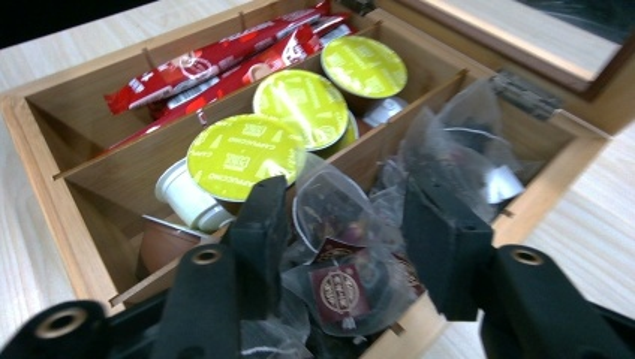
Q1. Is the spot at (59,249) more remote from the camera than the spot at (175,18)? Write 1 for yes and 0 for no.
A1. 0

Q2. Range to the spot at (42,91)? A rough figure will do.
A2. 18 centimeters

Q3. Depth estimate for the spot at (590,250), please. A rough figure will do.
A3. 21 centimeters

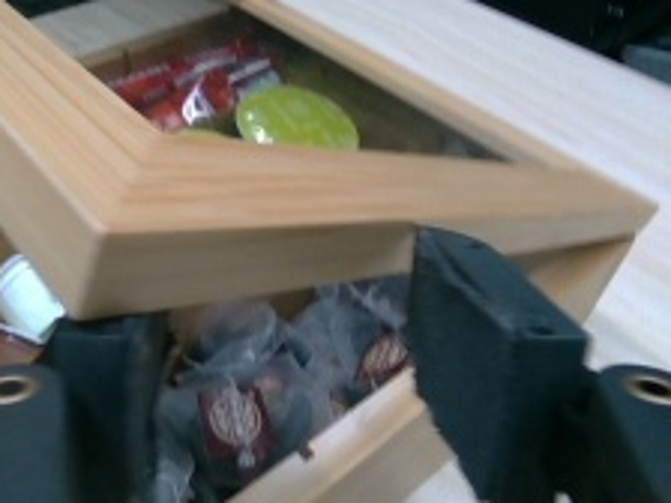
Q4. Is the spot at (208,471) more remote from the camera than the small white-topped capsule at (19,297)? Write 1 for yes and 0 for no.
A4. 0

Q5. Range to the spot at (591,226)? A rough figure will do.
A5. 21 centimeters

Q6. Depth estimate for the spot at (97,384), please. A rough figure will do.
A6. 7 centimeters

